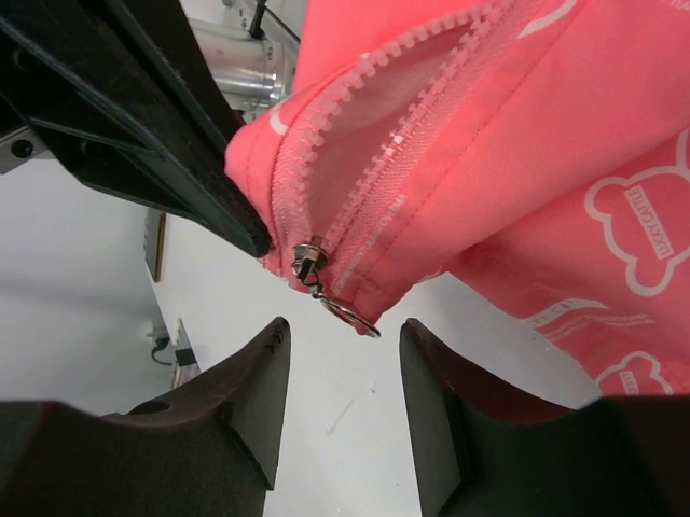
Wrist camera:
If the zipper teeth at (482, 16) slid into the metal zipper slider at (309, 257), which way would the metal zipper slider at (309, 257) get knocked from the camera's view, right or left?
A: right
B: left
B
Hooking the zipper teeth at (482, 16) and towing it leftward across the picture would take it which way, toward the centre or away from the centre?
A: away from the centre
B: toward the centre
B
